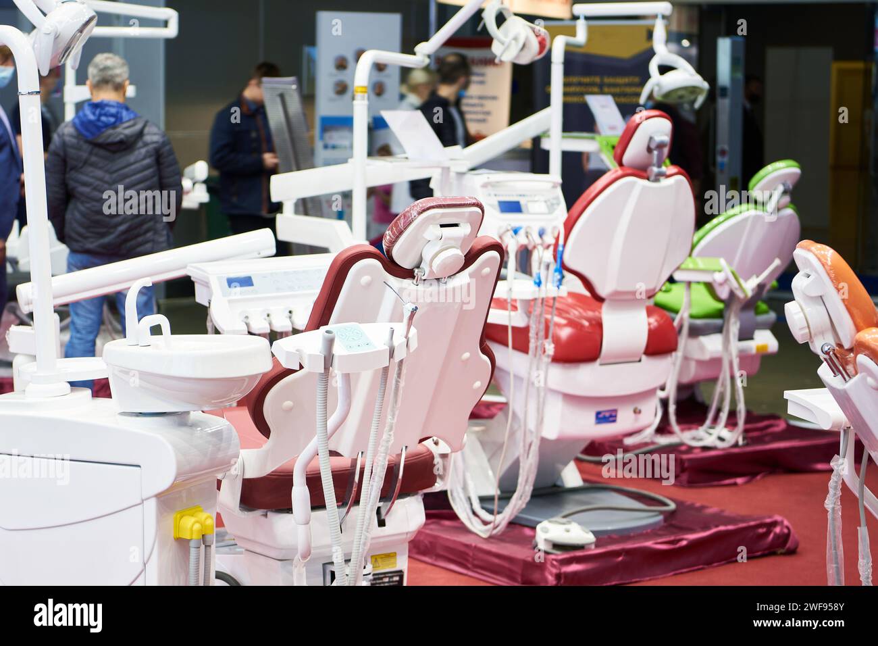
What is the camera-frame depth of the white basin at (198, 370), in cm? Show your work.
Edges: (108, 372), (272, 367)
Actual span across the line of sight ≈ 30.7 cm
Span in pixels = √((272 - 108)² + (372 - 367)²) = 164 px
Focal length ≈ 1230 px
Depth = focal length · actual span / span in pixels = 1230 · 30.7 / 164 = 230.2 cm
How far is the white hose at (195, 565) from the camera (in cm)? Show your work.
Edges: (195, 539), (194, 585)
Actual span across the line of sight ≈ 9.1 cm
Span in pixels = √((195 - 194)² + (585 - 539)²) = 46 px
Depth = focal length · actual span / span in pixels = 1230 · 9.1 / 46 = 243.3 cm
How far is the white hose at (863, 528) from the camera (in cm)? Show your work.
Edges: (865, 450), (864, 585)
Actual span across the line of sight ≈ 29.5 cm
Span in pixels = √((865 - 864)² + (585 - 450)²) = 135 px
Depth = focal length · actual span / span in pixels = 1230 · 29.5 / 135 = 268.8 cm
